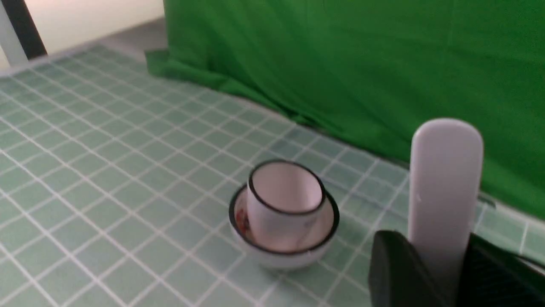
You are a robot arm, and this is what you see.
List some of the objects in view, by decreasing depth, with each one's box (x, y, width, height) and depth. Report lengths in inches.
green cloth: [148, 0, 397, 219], 21.1 in
white cup: [247, 160, 79, 92], 16.1 in
white bowl: [229, 185, 111, 85], 14.4 in

